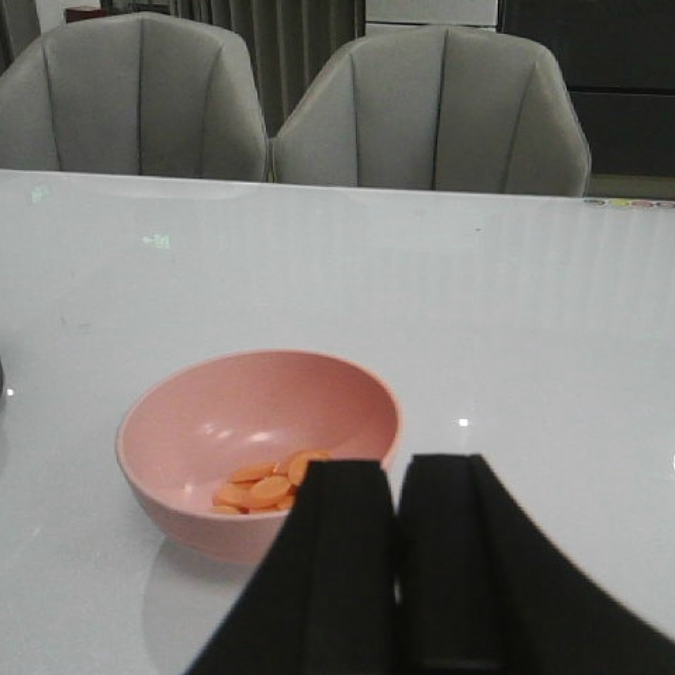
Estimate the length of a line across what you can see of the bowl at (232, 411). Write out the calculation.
Actual size ≈ 13.2 cm
Edges: (149, 514), (356, 365)
Size in the image = √((356 − 149)² + (514 − 365)²) = 255 px
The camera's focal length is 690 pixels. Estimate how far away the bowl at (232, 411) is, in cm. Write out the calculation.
Distance from the camera = focal length × actual size / size in the image = 690 × 13.2 / 255 = 35.7 cm
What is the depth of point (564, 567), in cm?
8.4
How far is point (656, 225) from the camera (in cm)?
73.5
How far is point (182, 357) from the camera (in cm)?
48.8
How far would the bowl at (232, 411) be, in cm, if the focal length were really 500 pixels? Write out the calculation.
Distance from the camera = focal length × actual size / size in the image = 500 × 13.2 / 255 = 25.9 cm
